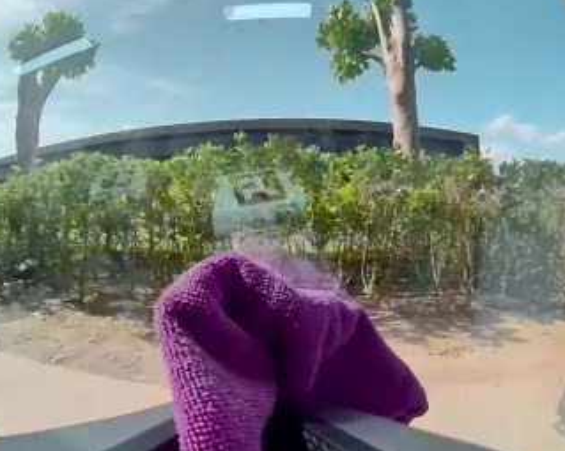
[INFO] the cloth near column 261, row 351 camera distance: 7.6 cm
[INFO] the surface at column 266, row 391 distance from viewpoint: 7.0 cm
[INFO] the surface at column 131, row 421 z-depth: 5.8 cm
[INFO] farther from lens, the surface at column 477, row 351 or the surface at column 266, row 329: the surface at column 477, row 351
[INFO] the surface at column 108, row 347 depth value: 70.0 cm
[INFO] line length the cloth near column 261, row 351 to the surface at column 266, row 329: 0.7 cm
